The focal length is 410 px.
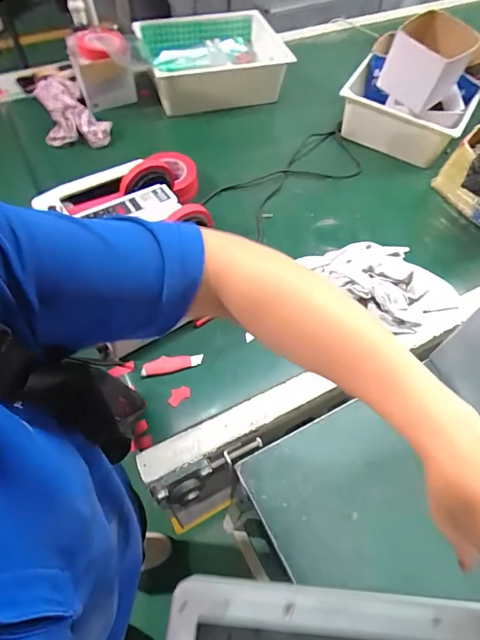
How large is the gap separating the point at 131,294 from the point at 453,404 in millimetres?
229

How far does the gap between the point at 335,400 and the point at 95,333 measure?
1.552 feet

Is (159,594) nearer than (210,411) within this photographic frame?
No

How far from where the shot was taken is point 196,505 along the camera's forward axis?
78.3 centimetres

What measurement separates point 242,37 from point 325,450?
1.060 meters

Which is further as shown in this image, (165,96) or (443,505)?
(165,96)

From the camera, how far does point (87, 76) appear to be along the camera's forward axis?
1.011m

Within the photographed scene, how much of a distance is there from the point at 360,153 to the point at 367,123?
101mm

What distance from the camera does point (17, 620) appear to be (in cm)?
22.9

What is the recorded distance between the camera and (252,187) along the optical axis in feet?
3.288

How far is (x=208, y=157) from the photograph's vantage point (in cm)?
115.6

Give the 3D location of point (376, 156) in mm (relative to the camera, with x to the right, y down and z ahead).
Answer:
(348, -415, 1044)

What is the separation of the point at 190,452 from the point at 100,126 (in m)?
0.779

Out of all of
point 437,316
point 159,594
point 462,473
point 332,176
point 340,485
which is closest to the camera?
point 462,473

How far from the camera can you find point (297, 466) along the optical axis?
617 millimetres

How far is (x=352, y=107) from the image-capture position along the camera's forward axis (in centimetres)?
100.6

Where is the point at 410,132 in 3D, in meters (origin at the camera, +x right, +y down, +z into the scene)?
(0.444, -0.488, 1.073)

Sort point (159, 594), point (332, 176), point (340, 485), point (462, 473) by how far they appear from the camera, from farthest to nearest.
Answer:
point (159, 594)
point (332, 176)
point (340, 485)
point (462, 473)

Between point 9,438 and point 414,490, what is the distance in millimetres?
543

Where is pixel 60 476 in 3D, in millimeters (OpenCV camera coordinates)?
(-121, 106, 278)

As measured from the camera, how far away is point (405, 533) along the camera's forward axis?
1.821ft

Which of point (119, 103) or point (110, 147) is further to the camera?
point (119, 103)

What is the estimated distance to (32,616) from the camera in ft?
0.783
